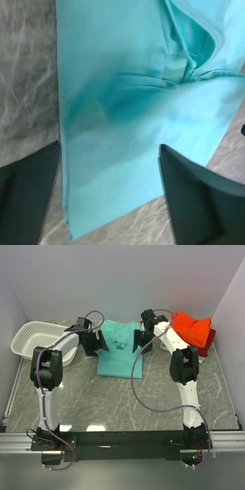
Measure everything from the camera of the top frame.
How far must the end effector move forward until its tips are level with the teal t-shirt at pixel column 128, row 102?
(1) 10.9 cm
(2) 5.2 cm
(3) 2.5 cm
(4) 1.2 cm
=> 2
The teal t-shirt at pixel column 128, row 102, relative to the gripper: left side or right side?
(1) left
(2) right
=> 2
